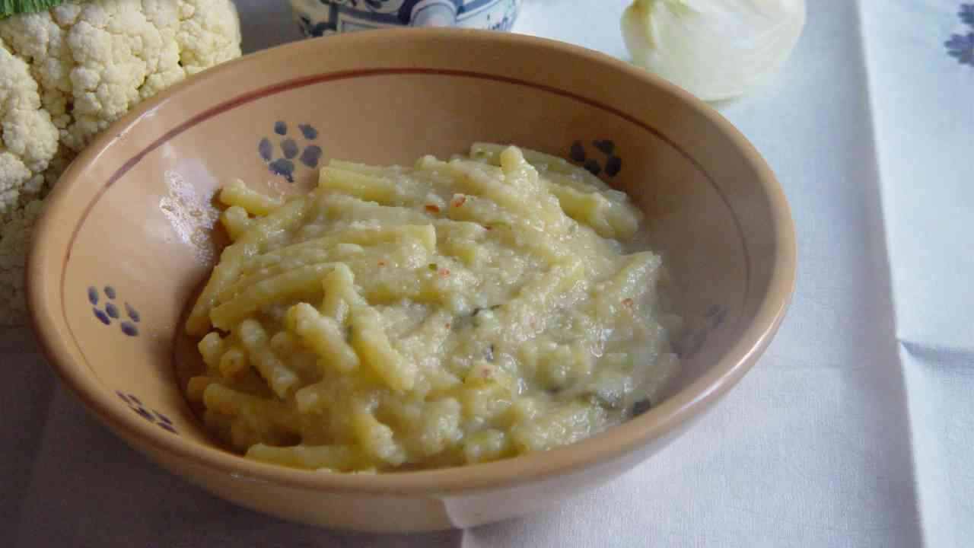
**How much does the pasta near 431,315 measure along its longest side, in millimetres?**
125 mm.

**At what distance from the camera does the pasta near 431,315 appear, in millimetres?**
378 mm.

